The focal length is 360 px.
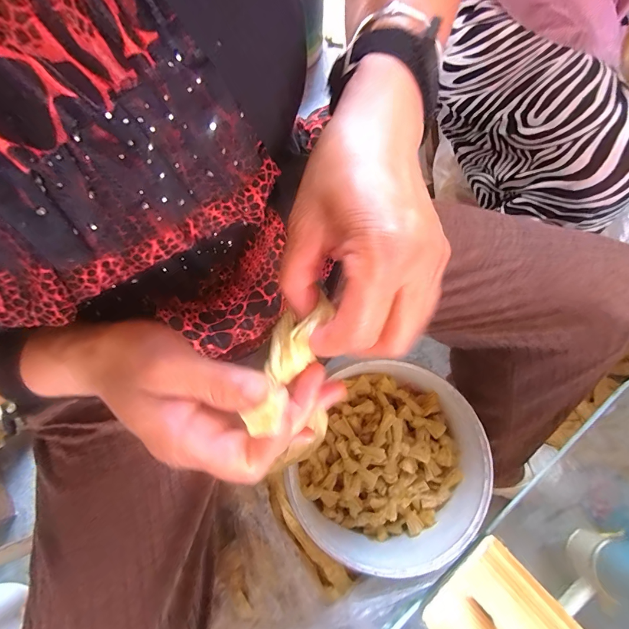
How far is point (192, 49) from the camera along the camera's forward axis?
0.149 m

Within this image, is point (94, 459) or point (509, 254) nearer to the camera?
point (94, 459)

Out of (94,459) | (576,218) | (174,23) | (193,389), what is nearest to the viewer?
(174,23)

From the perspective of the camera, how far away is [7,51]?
125mm

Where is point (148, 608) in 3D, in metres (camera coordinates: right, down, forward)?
(-0.131, 0.232, 0.288)

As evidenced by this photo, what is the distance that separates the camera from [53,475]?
1.024ft

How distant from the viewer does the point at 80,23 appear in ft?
0.409

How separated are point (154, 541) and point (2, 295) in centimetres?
24.1

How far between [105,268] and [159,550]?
255 mm

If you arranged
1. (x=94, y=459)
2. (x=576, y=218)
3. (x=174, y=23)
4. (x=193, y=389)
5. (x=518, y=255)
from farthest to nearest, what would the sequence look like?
(x=576, y=218) → (x=518, y=255) → (x=94, y=459) → (x=193, y=389) → (x=174, y=23)

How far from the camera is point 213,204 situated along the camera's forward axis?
7.63 inches

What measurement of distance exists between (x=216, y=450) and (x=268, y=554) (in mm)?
396

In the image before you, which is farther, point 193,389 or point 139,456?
point 139,456

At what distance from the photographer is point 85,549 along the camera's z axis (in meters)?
0.283

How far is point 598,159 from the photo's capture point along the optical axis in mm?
378

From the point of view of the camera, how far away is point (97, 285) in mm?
193

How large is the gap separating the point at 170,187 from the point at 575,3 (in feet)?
1.729

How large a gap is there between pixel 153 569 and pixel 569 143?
1.866ft

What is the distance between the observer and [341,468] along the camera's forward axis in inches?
20.18

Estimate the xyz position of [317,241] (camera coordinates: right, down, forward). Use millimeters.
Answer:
(2, -35, 173)

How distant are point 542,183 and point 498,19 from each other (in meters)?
0.195

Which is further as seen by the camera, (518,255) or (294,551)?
(294,551)

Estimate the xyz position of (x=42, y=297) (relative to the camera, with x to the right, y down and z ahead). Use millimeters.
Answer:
(-130, -8, 174)
